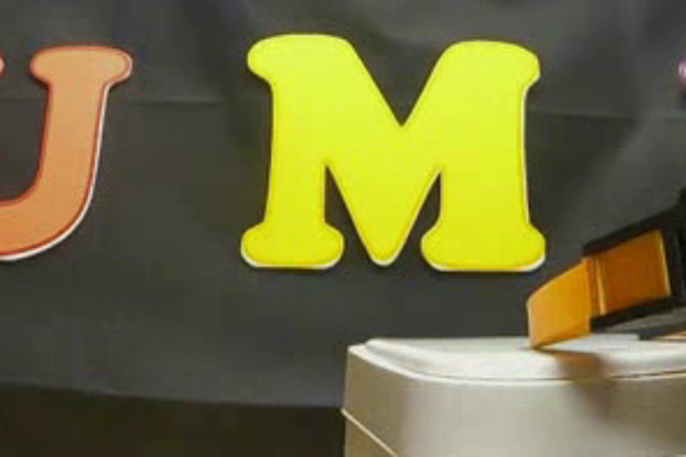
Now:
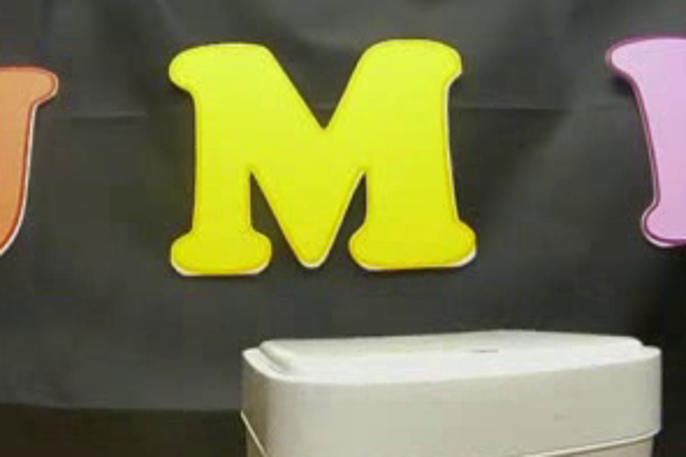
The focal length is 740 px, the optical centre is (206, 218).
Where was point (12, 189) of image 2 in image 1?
[81, 170]
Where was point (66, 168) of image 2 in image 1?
[137, 151]
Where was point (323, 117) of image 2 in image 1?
[401, 113]
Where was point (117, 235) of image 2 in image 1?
[187, 222]
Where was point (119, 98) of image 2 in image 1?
[194, 83]
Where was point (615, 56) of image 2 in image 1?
out of view
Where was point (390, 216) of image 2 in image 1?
[463, 217]
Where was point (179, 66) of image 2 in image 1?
[257, 54]
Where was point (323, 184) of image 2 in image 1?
[398, 181]
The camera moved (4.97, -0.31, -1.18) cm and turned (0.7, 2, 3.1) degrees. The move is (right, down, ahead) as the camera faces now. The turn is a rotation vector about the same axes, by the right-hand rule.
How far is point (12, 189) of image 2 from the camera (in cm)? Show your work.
In image 1: (81, 170)
Lens distortion: too large to triangulate
Estimated depth ≈ 80.8 cm
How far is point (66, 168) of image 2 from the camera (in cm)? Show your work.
In image 1: (137, 151)
Lens distortion: too large to triangulate
Estimated depth ≈ 80.8 cm
